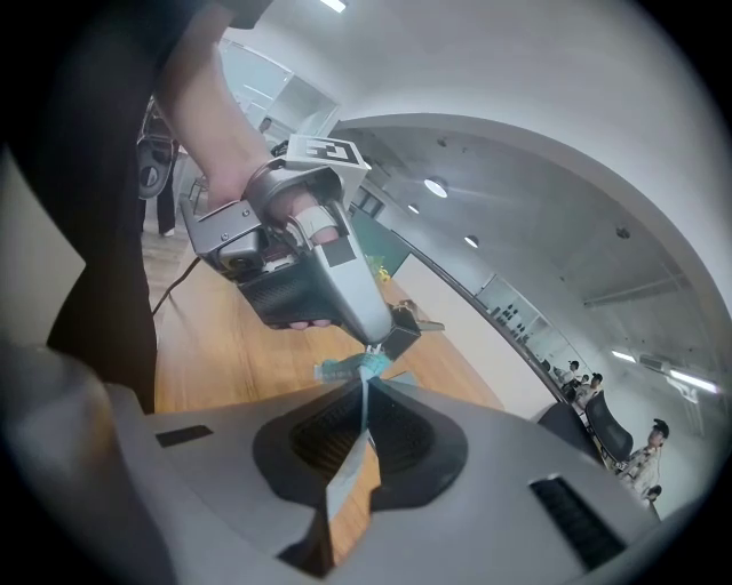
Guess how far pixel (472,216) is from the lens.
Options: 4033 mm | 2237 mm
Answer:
4033 mm
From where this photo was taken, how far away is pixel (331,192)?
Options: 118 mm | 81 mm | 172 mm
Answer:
118 mm
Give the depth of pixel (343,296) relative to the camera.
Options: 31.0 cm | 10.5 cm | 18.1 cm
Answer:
10.5 cm
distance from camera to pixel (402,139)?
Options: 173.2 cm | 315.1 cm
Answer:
315.1 cm
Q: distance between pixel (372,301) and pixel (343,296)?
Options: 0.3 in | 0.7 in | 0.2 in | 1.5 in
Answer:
0.7 in
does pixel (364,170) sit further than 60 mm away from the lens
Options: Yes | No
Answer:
Yes
